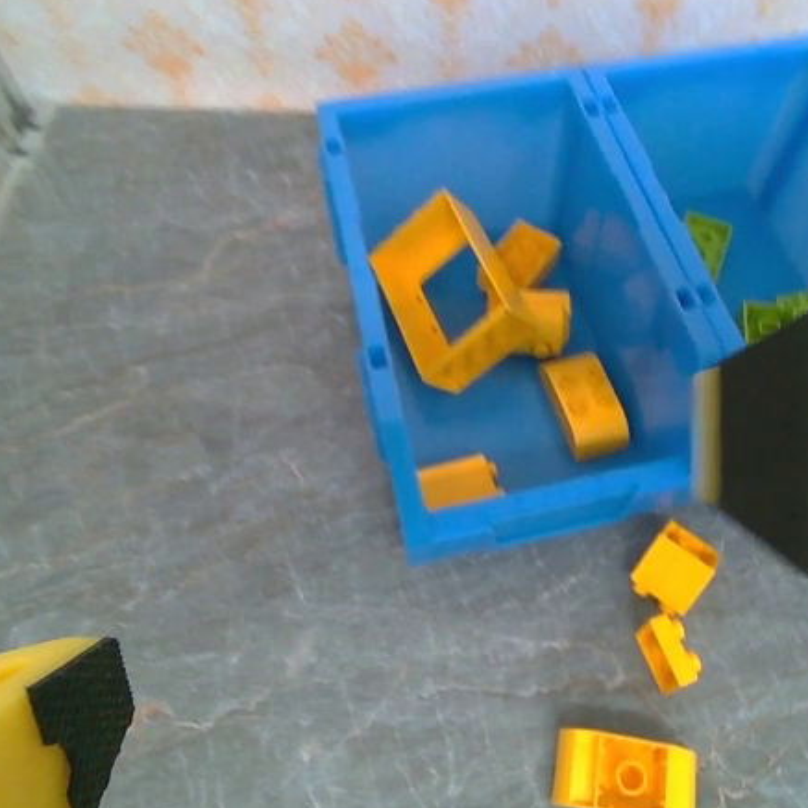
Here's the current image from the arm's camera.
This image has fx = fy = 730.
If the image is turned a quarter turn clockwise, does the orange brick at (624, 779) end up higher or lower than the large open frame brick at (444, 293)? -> lower
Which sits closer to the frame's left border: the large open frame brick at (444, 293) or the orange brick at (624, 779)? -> the large open frame brick
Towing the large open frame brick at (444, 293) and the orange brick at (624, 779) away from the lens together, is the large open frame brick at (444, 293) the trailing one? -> no
